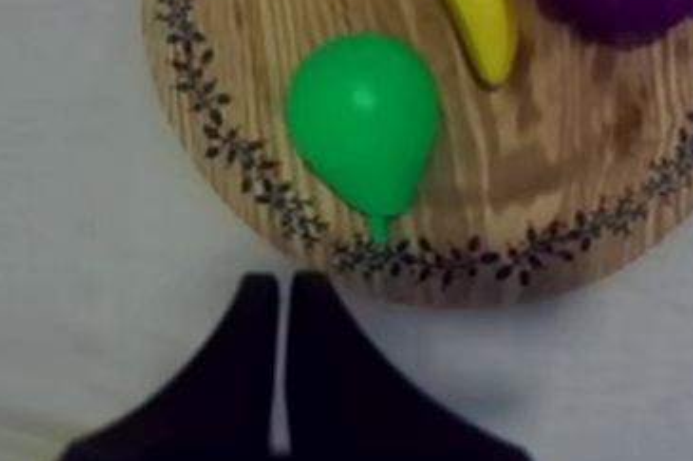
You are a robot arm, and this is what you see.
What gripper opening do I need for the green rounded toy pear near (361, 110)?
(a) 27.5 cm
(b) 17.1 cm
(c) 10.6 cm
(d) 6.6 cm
d

